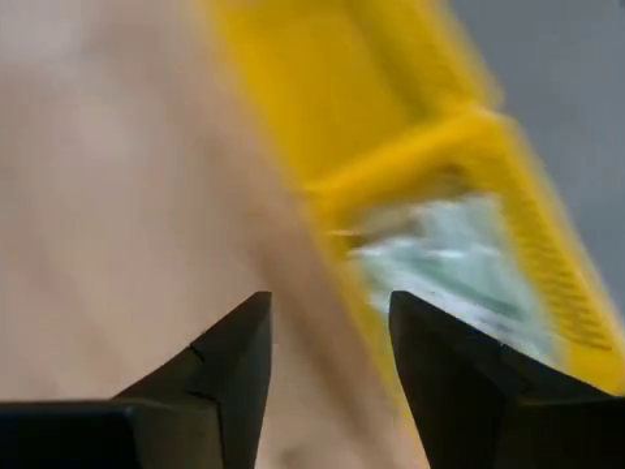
Q: After exchanging the two side halves of this picture, would the right half contain the part of the yellow bin near 498,171?
A: No
Q: If this image were spun half a turn, would the gripper appear right of the strip near 458,266?
A: Yes
